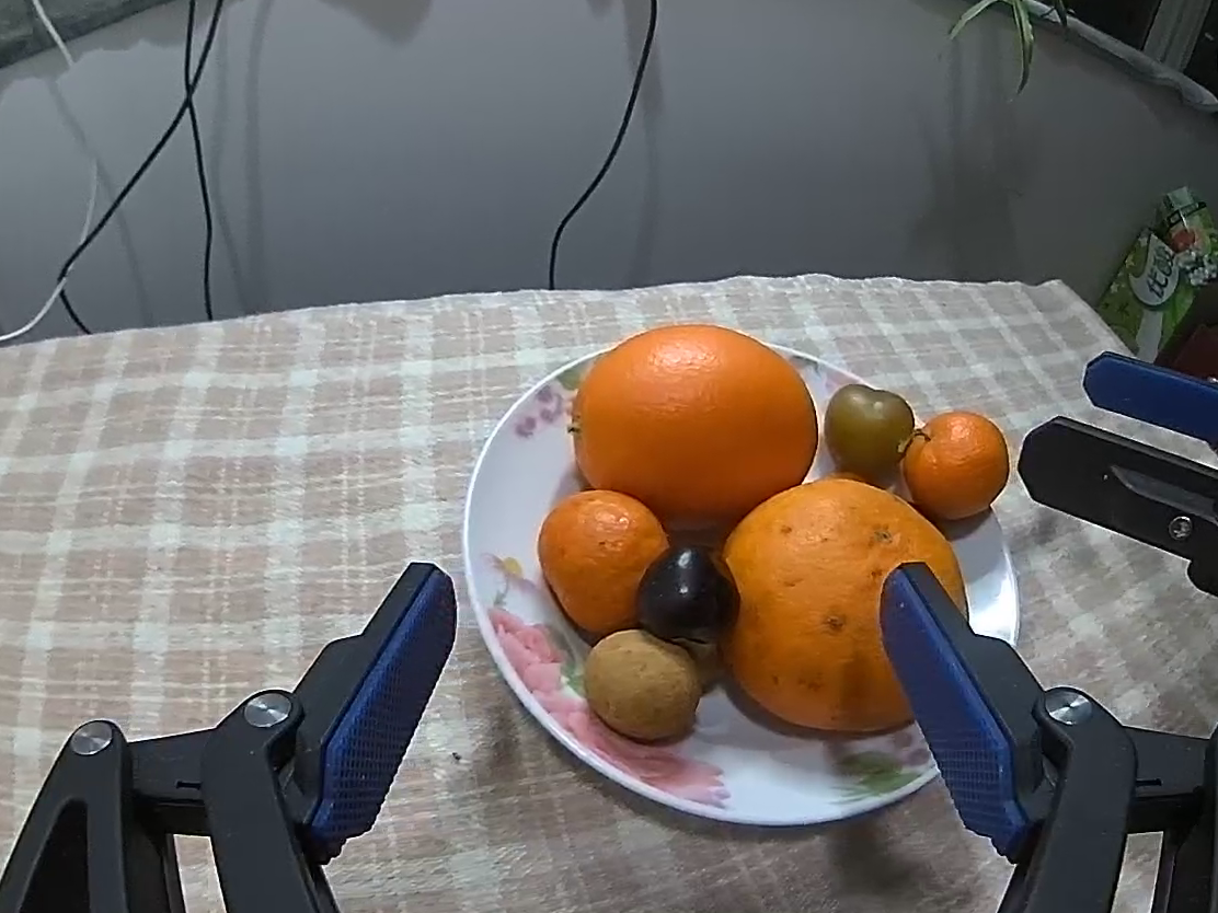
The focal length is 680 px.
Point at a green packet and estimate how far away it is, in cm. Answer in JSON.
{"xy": [1168, 268], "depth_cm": 65.1}
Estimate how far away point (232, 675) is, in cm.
15.6
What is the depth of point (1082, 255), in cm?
69.0
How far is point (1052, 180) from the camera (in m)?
0.589
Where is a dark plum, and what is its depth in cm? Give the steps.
Location: (685, 597)
Edges: (638, 593), (733, 593)
Size in pixels = 733 - 638 = 95 px
Actual size ≈ 2.3 cm
Distance = focal length · actual size / size in pixels = 680 · 2.3 / 95 = 16.5 cm
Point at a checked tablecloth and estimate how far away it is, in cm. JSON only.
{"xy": [135, 518], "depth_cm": 18.0}
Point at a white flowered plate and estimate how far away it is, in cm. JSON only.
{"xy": [483, 531], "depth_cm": 18.0}
